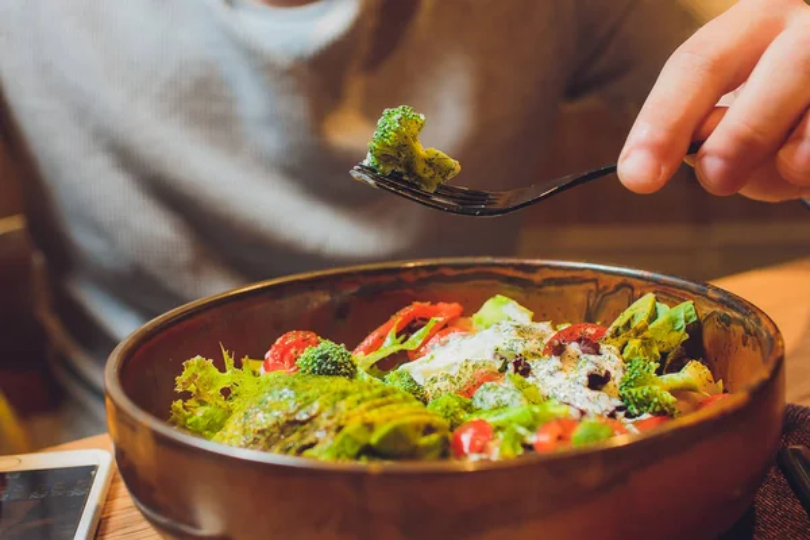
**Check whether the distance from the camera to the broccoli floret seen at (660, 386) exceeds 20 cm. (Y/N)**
Y.

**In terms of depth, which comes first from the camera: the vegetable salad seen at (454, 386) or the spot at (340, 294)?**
The vegetable salad seen at (454, 386) sits closer.

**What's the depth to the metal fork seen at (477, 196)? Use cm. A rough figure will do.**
Approximately 42 cm.

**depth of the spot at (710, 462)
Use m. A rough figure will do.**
It's about 0.29 m away.

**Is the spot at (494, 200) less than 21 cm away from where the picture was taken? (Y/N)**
N.

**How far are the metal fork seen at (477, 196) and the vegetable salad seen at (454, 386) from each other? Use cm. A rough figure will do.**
Just about 8 cm.

